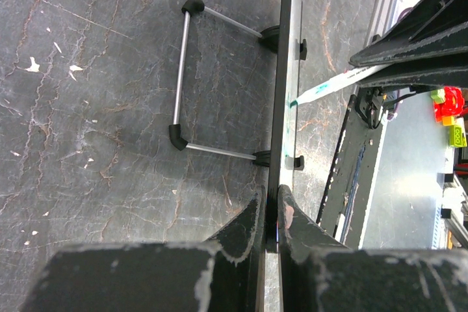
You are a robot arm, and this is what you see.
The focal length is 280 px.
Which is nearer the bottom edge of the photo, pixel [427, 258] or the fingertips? Pixel [427, 258] is closer to the bottom edge than the fingertips.
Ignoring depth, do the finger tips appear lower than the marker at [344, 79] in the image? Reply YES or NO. YES.
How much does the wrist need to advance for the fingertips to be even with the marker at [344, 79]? That'd be 9.2 centimetres.
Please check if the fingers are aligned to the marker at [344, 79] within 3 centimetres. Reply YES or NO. NO.
